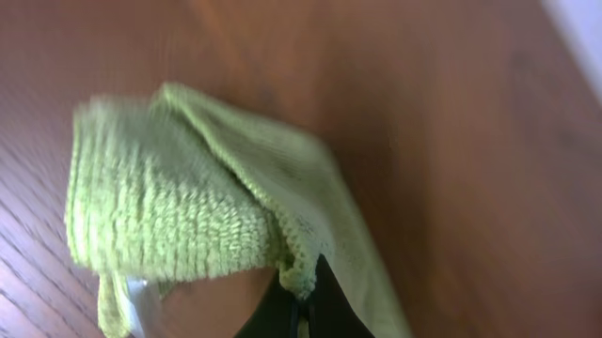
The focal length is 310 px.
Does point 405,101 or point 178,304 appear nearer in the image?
point 178,304

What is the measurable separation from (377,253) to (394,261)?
0.058 feet

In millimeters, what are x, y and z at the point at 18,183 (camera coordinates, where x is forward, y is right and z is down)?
(152, -141, 8)

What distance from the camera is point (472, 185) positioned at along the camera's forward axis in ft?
0.901

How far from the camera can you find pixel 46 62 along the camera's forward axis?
0.160m

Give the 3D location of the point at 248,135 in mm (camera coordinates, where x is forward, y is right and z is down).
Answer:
(194, -31, -20)

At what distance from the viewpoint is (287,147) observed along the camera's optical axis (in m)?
0.207

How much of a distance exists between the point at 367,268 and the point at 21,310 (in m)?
0.203

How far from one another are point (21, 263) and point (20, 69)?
0.098 meters

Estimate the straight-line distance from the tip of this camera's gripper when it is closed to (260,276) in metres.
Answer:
0.108

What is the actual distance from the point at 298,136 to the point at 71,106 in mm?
132

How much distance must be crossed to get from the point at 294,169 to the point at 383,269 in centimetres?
10.5

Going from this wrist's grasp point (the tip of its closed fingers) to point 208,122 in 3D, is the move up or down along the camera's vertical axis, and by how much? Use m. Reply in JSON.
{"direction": "up", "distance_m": 0.062}

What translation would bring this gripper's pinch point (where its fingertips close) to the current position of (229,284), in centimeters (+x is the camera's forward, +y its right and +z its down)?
(9.2, -4.2, 3.7)

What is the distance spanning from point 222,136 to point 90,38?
0.090 meters

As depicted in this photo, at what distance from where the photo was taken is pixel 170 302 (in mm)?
174

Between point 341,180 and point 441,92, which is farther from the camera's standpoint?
point 441,92

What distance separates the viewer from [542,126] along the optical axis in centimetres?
32.2

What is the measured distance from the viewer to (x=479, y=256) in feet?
0.890

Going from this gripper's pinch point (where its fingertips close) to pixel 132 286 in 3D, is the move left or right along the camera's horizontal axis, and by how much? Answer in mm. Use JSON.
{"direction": "left", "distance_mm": 90}

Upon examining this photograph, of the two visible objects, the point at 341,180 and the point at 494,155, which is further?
the point at 494,155

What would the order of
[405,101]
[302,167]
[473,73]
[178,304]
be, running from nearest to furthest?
[178,304]
[302,167]
[405,101]
[473,73]

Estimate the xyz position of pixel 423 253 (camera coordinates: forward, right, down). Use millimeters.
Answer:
(247, 102, 70)

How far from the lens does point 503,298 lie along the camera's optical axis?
0.280 m

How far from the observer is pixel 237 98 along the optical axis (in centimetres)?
19.8

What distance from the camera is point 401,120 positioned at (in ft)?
0.816

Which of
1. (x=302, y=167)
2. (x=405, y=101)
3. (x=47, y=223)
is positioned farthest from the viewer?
(x=405, y=101)
